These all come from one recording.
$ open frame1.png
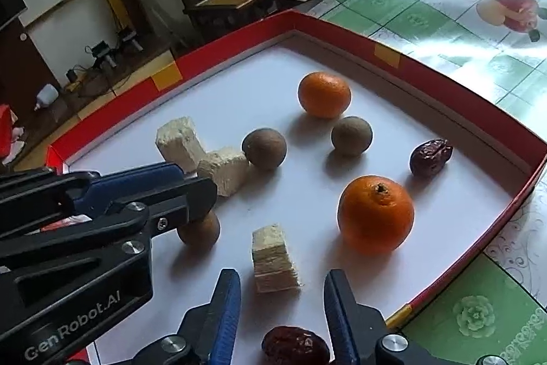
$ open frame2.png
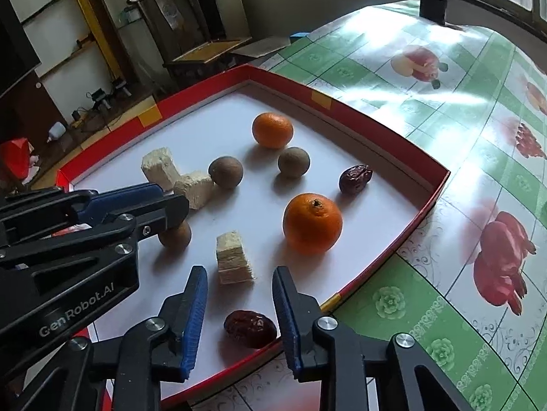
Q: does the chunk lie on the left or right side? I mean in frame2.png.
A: left
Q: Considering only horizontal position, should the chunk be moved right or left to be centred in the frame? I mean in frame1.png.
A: right
